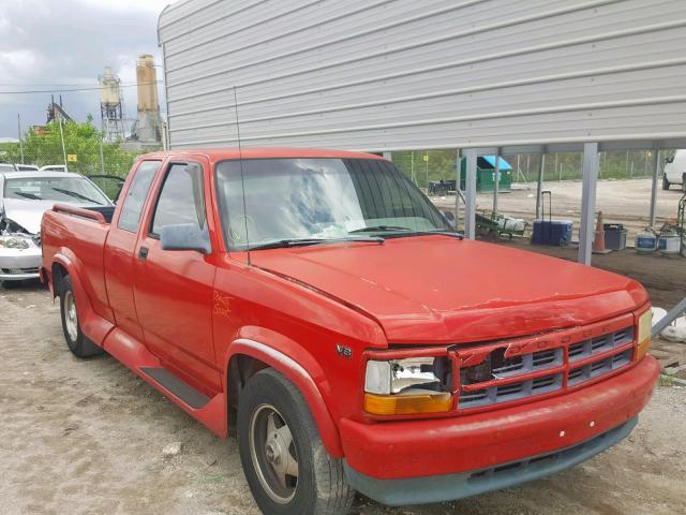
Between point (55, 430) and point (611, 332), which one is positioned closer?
point (611, 332)

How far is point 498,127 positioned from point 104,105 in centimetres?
7199

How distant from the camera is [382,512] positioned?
3020mm

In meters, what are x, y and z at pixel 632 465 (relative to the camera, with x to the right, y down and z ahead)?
(1.70, 1.22, 3.53)

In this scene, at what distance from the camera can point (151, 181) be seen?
167 inches

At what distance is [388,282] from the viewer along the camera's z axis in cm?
266

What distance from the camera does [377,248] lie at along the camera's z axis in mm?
3396

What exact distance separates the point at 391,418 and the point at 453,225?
7.83ft

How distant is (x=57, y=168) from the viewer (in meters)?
18.3

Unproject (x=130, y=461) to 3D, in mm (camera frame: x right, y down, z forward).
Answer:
(-1274, 1222, 3596)

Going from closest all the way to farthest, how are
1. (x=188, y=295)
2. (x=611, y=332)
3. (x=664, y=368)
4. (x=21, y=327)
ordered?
(x=611, y=332) < (x=188, y=295) < (x=664, y=368) < (x=21, y=327)

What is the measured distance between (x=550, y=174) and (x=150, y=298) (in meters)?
43.4

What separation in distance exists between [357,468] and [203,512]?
118 cm

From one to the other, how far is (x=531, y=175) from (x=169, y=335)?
43.1m

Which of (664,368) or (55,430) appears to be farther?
(664,368)

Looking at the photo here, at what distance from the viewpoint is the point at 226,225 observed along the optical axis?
10.9ft

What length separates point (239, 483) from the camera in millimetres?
3332

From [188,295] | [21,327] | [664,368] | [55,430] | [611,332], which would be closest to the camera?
[611,332]

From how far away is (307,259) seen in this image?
10.1 feet

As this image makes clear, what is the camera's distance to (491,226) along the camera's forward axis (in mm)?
14539

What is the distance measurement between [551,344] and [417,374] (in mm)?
623

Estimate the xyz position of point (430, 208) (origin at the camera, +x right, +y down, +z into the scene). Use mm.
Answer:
(616, -344, 4238)

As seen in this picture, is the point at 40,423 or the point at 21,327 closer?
the point at 40,423
